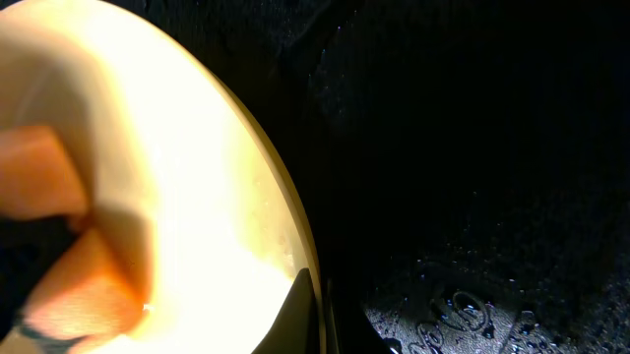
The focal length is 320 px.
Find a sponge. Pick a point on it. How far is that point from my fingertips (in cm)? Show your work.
Where the fingertips would meet: at (311, 292), depth ≈ 9.5 cm
Sponge: at (69, 265), depth ≈ 12.3 cm
Forward = object depth - fingertip depth = 12.3 - 9.5 = 2.8 cm
Right of the fingertips ≈ -9.4 cm
Down from the fingertips ≈ 0.0 cm
Total distance = sqrt(forward^2 + right^2 + down^2) = sqrt(2.8^2 + (-9.4)^2 + 0.0^2) = 9.8 cm
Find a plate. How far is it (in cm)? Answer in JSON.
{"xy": [198, 167], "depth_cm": 11.2}
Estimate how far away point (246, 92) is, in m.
0.10
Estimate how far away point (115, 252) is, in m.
0.13
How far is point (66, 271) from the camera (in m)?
0.12
